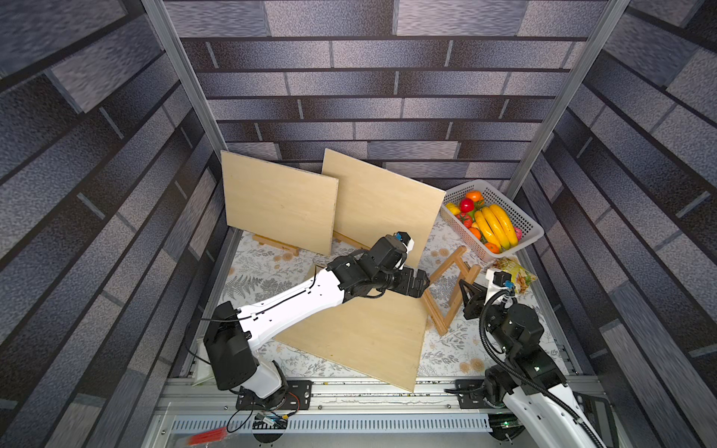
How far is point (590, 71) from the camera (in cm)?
81.1
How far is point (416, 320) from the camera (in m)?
0.895
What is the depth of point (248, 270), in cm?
101.3
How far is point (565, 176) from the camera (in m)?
0.903
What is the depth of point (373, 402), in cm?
74.9
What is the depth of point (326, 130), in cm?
100.8
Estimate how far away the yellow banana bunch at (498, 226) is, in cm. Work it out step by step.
Edges: (488, 235), (508, 217)
True span ≈ 9.8 cm
Span in pixels = sqrt((508 - 488)^2 + (235 - 217)^2) = 27 px
Focal length ≈ 270 px
Depth = focal length * true span / span in pixels = 270 * 9.8 / 27 = 98.0 cm
